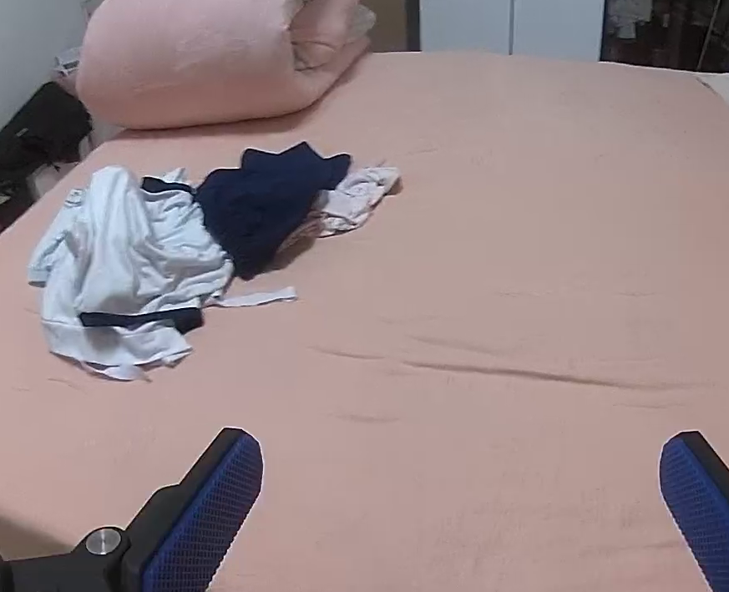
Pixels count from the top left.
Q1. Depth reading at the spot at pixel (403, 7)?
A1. The spot at pixel (403, 7) is at a depth of 2.023 m.

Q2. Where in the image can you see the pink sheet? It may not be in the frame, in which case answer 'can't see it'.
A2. (508, 235)

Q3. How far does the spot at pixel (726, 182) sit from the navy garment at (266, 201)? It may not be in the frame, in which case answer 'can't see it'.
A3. Taking depth into account, the navy garment at (266, 201) and the spot at pixel (726, 182) are 0.727 m apart.

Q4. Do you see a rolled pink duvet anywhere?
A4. Yes.

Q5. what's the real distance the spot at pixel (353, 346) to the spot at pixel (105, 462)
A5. The distance of the spot at pixel (353, 346) from the spot at pixel (105, 462) is about 0.279 m.

